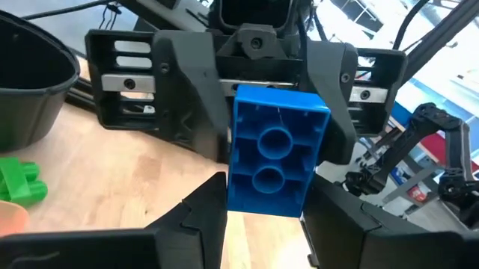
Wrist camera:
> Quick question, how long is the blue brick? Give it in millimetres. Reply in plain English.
It measures roughly 50 mm.
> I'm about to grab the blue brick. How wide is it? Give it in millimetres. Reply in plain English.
Roughly 31 mm.
